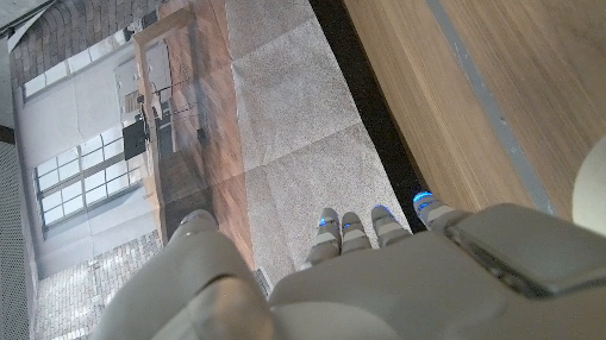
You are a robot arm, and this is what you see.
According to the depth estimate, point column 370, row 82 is 54 centimeters from the camera.
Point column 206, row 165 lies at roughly 51 centimeters from the camera.
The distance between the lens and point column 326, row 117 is 48 centimeters.
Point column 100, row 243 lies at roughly 51 centimeters from the camera.
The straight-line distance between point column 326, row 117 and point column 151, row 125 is 38 centimeters.
